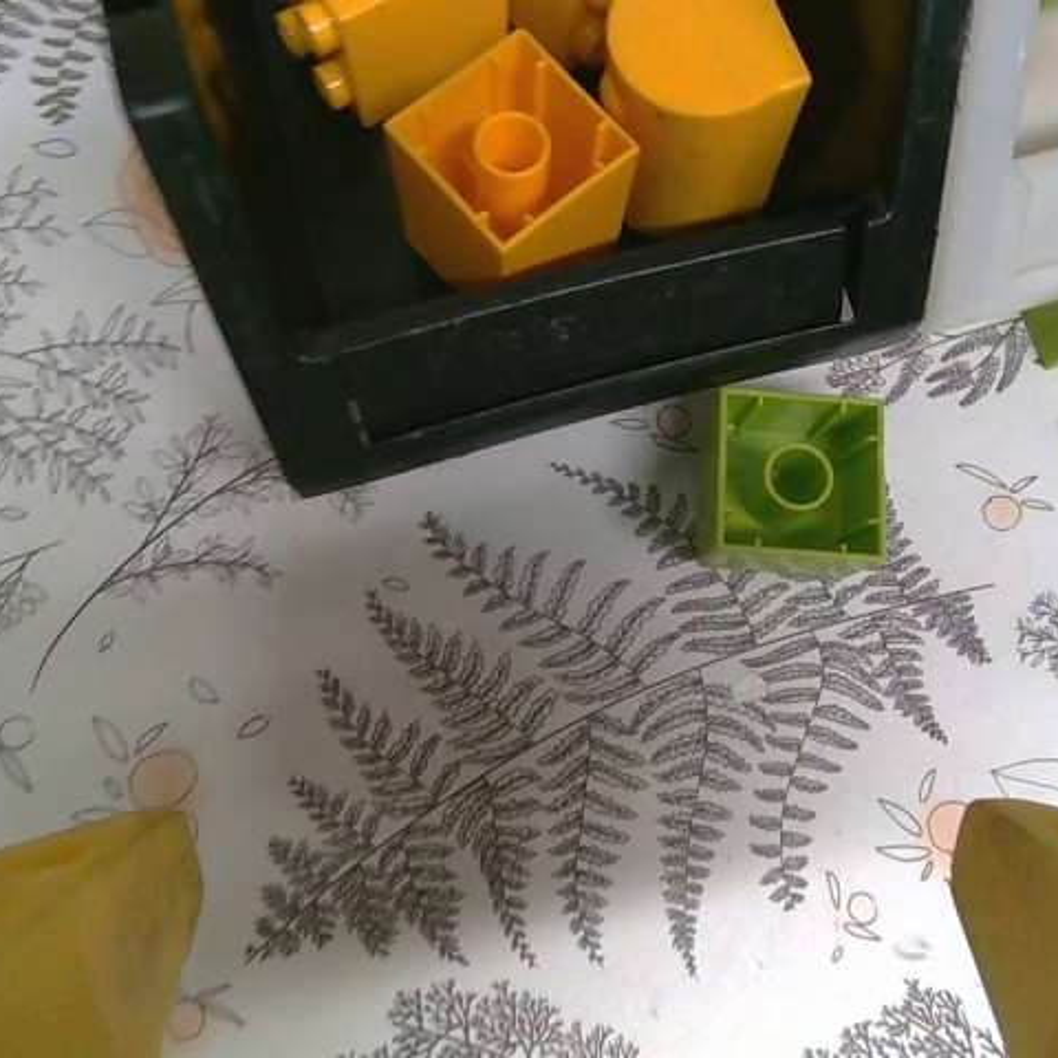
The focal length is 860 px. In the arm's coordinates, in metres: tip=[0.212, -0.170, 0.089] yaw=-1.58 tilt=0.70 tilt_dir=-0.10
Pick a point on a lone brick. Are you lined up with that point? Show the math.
Lone brick: pixel (799, 468)
Spot straight below the gripper: (544, 801)
Gap right in the picture ≈ 0.049 m
Gap up in the picture ≈ 0.061 m
Picture right, in the arm's axes = (cos(yaw), sin(yaw)) = (cos(-1.58), sin(-1.58)) = (-0.009, -1.000)
Picture up, in the arm's axes = (-sin(yaw), cos(yaw)) = (1.000, -0.009)
Move = gap right × picture right + gap up × picture up = 0.049 × (-0.009, -1.000) + 0.061 × (1.000, -0.009) = (0.061, -0.050) m
New position = tip + move = (0.212, -0.170) + (0.061, -0.050) = (0.273, -0.220) m
Distance to move = √(0.061² + (-0.050)²) = 0.079 m
Lined up (within 0.02 m)? 0.079 ≥ 0.02, so no
